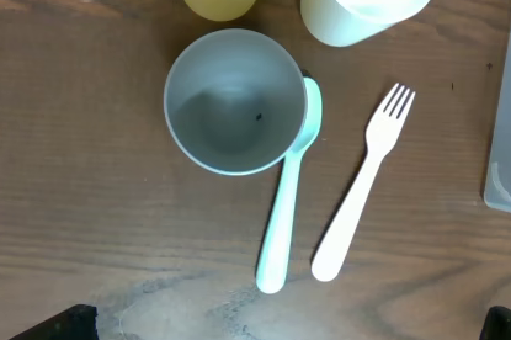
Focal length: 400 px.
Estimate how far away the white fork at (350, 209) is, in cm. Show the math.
Actual size ≈ 16.4 cm
Endpoints: (322, 280), (402, 85)
Size in pixels = √((402 - 322)² + (280 - 85)²) = 211 px
Distance = focal length × actual size / size in pixels = 400 × 16.4 / 211 = 31.1 cm
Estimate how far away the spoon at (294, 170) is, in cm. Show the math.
Actual size ≈ 16.0 cm
Endpoints: (266, 292), (315, 82)
Size in pixels = √((315 - 266)² + (292 - 82)²) = 216 px
Distance = focal length × actual size / size in pixels = 400 × 16.0 / 216 = 29.6 cm
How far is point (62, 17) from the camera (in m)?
0.273
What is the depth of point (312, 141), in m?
0.301
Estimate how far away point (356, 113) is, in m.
0.310
